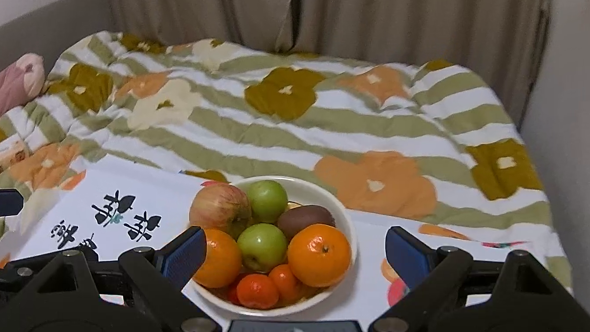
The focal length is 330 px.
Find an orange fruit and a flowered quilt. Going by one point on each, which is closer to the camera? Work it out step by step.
Orange fruit: pixel (318, 253), depth ≈ 29.0 cm
Flowered quilt: pixel (424, 144), depth ≈ 78.4 cm
Comparison: 29.0 < 78.4
Closer: orange fruit
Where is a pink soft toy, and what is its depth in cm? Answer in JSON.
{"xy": [18, 84], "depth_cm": 84.6}
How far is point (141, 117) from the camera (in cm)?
98.7
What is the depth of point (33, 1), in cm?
105.3
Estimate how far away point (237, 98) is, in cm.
104.2
